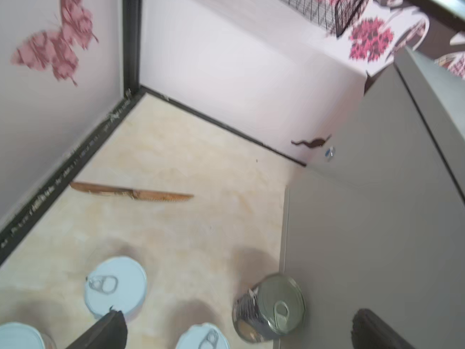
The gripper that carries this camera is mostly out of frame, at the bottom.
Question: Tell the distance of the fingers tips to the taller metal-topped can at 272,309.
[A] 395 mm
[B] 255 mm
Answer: [B]

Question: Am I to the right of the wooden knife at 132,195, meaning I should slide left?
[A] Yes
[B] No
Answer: [A]

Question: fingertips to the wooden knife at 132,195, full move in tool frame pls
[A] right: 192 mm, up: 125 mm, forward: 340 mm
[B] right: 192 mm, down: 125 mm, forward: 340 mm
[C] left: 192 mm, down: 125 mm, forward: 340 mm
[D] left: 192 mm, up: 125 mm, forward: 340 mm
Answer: [C]

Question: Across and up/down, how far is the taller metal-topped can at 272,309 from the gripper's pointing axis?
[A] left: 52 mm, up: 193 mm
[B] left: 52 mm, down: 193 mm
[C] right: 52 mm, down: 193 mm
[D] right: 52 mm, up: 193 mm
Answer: [C]

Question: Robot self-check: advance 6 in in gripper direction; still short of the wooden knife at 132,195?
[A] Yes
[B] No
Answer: [A]

